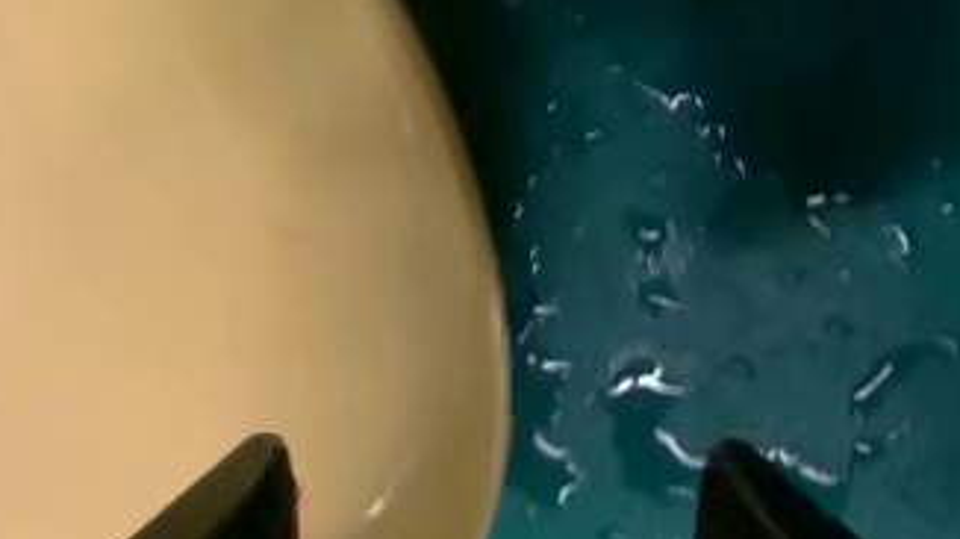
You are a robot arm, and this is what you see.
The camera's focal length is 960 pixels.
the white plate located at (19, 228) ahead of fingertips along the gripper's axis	4.2 centimeters
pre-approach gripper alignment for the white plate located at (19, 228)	left 6.5 centimeters / up 0.6 centimeters
